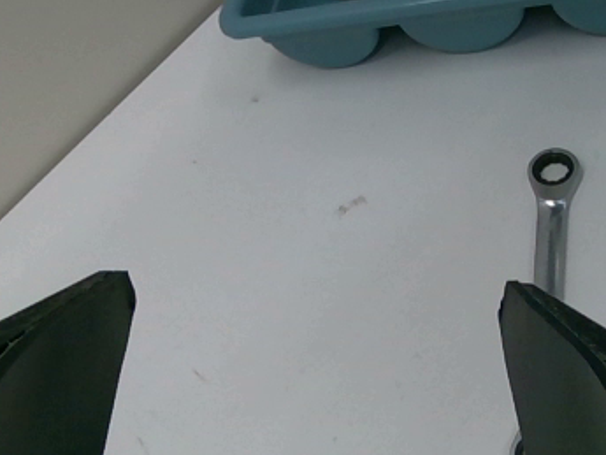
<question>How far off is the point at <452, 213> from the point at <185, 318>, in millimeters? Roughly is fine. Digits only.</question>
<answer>224</answer>
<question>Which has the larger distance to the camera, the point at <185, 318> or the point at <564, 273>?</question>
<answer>point at <185, 318></answer>
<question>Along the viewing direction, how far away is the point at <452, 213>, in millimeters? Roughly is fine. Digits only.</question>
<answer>505</answer>
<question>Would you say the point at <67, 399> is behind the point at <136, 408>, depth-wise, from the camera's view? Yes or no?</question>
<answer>no</answer>
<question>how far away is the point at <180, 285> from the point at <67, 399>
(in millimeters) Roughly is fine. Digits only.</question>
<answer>459</answer>
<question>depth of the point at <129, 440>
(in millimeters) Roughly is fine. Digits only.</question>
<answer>519</answer>
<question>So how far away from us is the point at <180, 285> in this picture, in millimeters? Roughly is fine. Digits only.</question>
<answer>573</answer>
